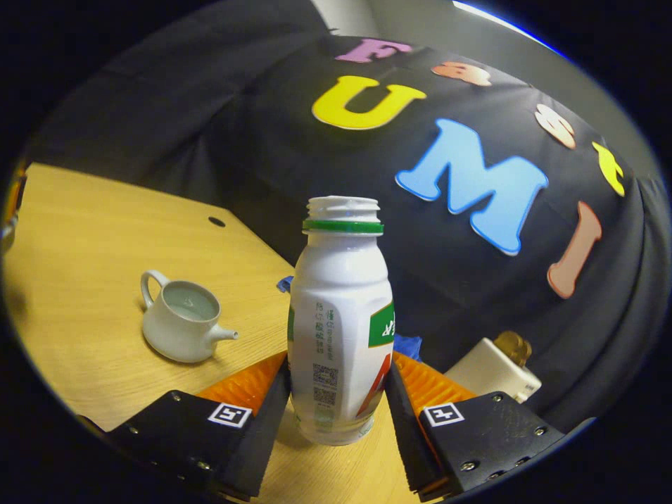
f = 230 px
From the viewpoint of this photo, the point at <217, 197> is 66.9 centimetres away.
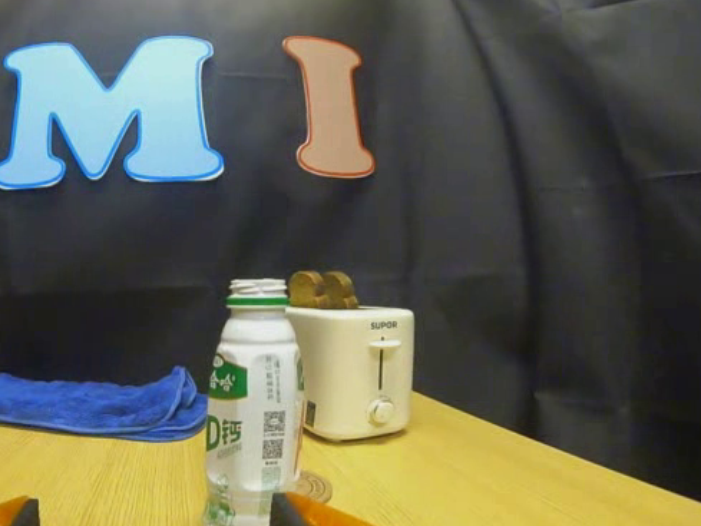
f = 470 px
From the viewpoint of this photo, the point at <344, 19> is 85.3 centimetres away.
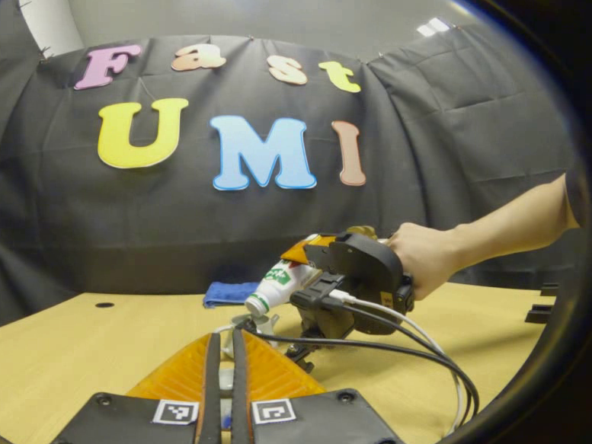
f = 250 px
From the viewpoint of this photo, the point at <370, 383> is 26.5 centimetres away.
